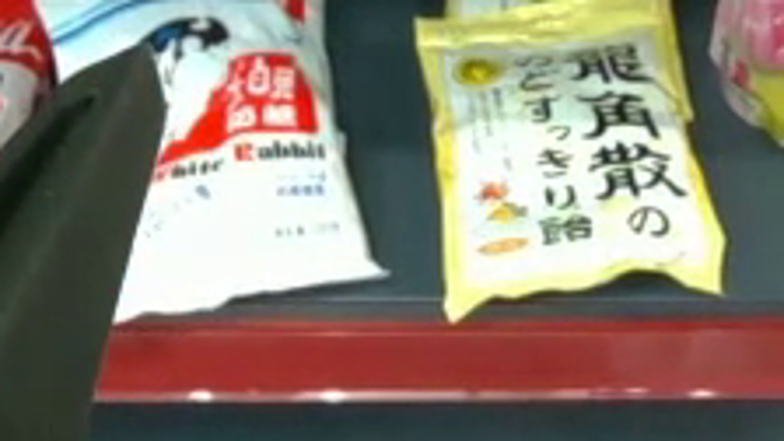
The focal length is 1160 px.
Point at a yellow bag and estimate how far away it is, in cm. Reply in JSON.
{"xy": [572, 180], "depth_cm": 53.7}
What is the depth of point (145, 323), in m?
0.498
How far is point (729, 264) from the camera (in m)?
0.533
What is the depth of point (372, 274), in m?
0.516
